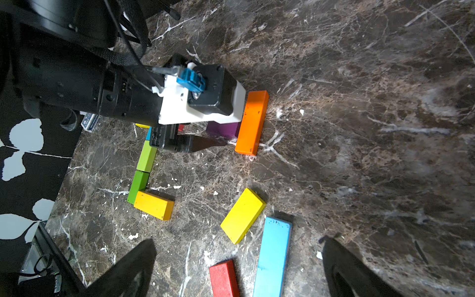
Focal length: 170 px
| foreground pick, the yellow block at column 249, row 205 vs the orange block at column 258, row 97 | The yellow block |
| the yellow block at column 249, row 205 width across | 3.2 cm |
| approx. length of the yellow block at column 249, row 205 | 6.2 cm |
